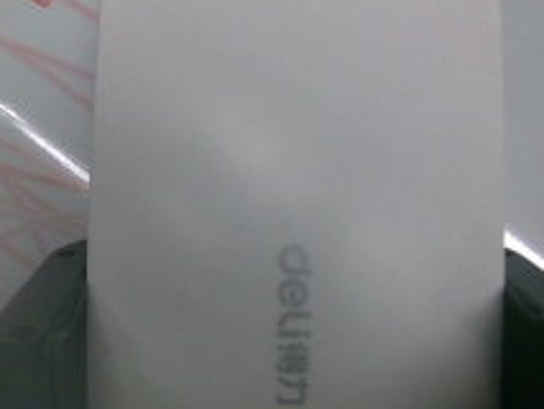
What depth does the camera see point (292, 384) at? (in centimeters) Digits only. 7.8
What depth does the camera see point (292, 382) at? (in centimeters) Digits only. 7.8
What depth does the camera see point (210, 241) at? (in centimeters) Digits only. 7.8
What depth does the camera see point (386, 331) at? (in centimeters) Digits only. 7.9
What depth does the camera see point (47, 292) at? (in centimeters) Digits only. 7.5
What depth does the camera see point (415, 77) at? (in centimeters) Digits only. 8.3
